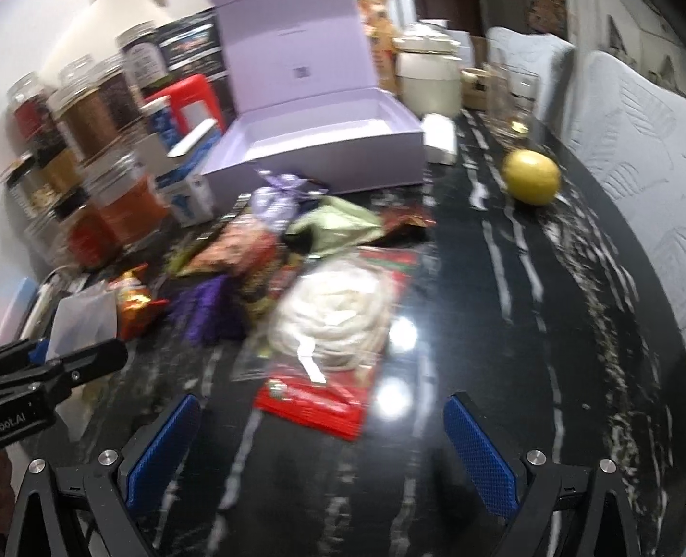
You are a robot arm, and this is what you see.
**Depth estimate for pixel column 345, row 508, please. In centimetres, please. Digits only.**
11.4

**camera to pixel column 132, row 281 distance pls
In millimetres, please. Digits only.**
204

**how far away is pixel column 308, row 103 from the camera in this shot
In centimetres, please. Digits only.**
40.2

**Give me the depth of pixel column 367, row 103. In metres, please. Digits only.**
0.409

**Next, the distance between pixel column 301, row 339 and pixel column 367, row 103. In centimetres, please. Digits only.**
40.5

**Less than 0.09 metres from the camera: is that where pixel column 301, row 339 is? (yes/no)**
No.

